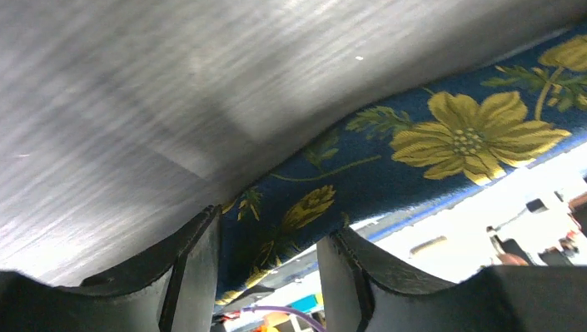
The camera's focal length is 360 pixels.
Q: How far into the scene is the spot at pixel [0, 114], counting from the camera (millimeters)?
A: 75 mm or so.
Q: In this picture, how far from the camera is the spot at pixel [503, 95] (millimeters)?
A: About 131 mm.
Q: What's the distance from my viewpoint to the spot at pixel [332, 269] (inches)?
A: That's 4.0 in.
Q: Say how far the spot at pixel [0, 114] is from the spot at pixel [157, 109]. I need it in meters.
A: I'd say 0.034 m.
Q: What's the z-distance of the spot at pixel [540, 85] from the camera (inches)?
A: It's about 5.1 in away.
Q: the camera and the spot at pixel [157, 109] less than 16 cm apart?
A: Yes
